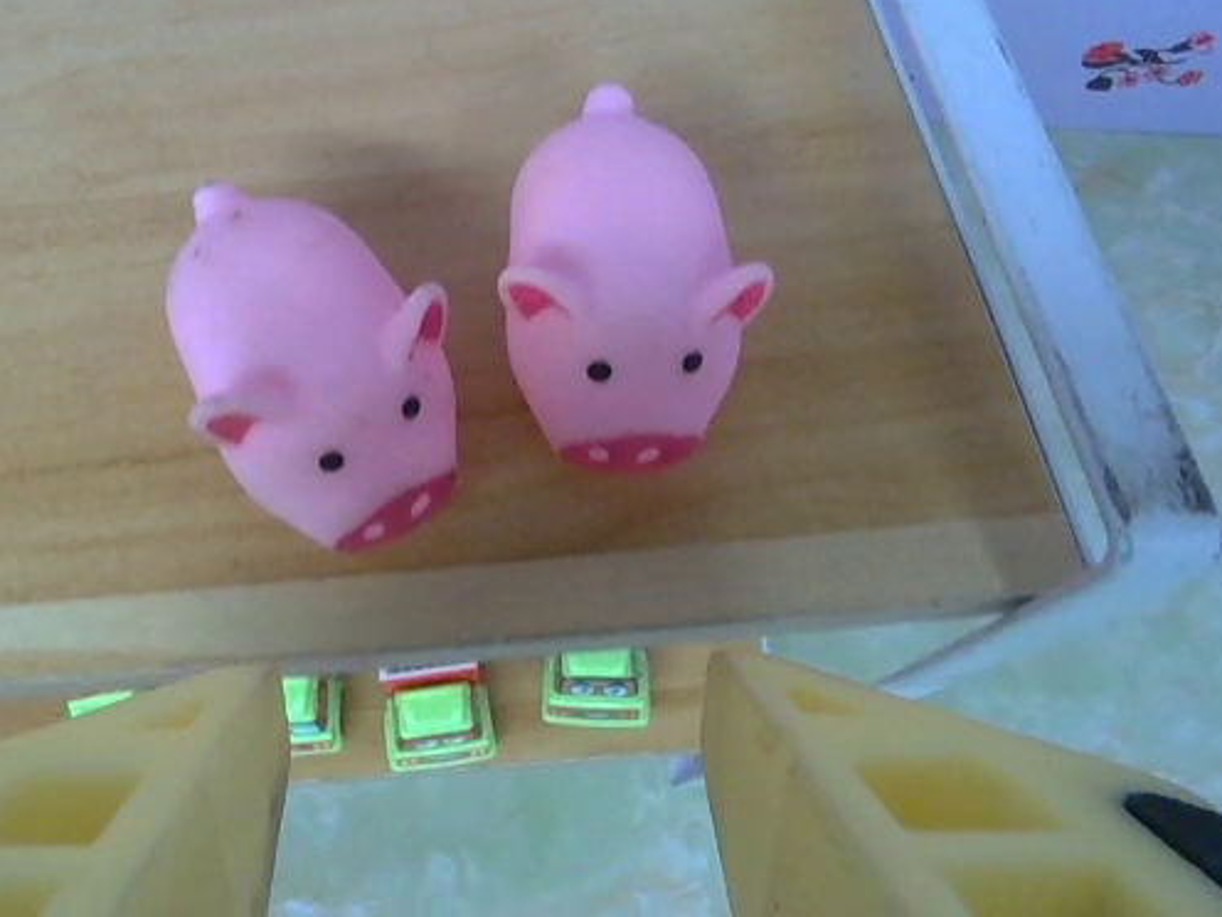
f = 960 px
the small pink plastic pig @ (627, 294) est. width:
3.8 cm
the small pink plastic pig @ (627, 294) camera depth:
11.3 cm
